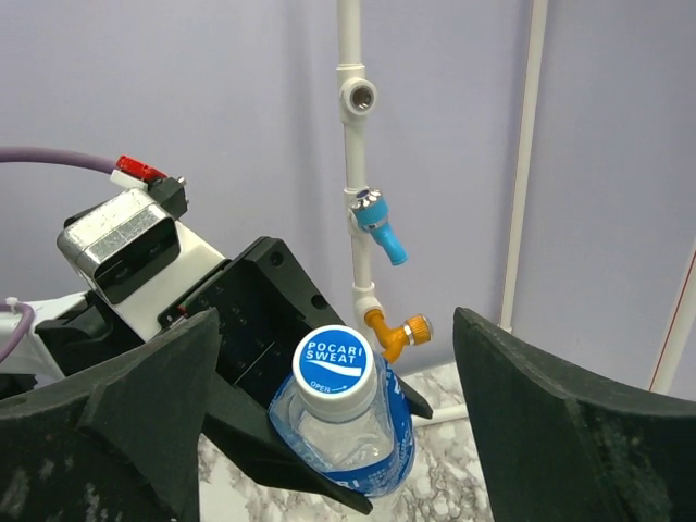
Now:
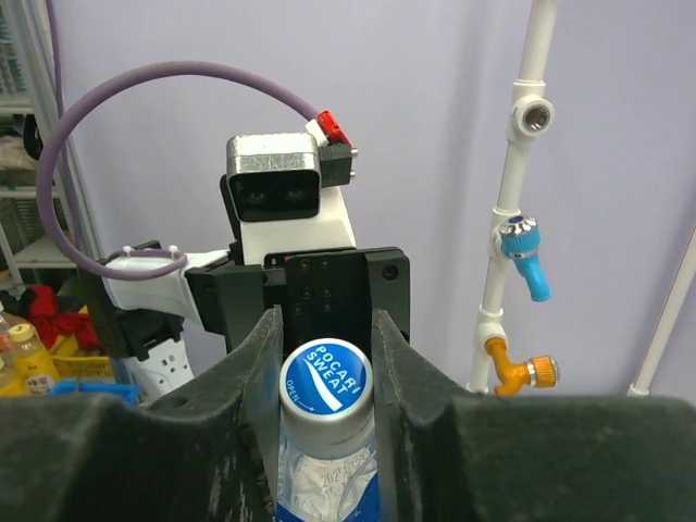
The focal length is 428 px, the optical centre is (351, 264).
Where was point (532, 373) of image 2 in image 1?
[409, 333]
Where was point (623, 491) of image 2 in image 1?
on the gripper
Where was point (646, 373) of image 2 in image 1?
[506, 312]
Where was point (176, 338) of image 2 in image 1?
[28, 390]
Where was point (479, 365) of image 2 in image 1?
hidden
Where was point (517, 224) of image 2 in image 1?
[364, 197]
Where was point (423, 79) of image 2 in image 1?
[254, 76]
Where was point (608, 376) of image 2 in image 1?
hidden
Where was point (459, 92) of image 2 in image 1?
[292, 85]
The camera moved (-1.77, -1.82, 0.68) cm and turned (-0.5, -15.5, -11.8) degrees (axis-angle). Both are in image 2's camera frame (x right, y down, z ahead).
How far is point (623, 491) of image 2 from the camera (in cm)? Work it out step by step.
Match in image 1: it moves with the camera, so can't triangulate
Estimated depth ~ 2.9 cm
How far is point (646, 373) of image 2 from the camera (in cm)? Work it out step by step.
Match in image 1: (506, 312)
Lens distortion: small
With the camera's turn undone = (506, 312) rotated by (0.5, 15.5, 11.8) degrees = (638, 363)
Disparity in y = 363 - 373 = -10 px
Pixels from centre = 363 - 264 = 99 px
Depth = (focal length * move down - pixels from centre * move ahead) / disparity = (428 * (-1.82) - 99 * 0.68) / (-10) = (-778.96 - 67.32) / (-10) = -846.28 / (-10) = 84.6 cm
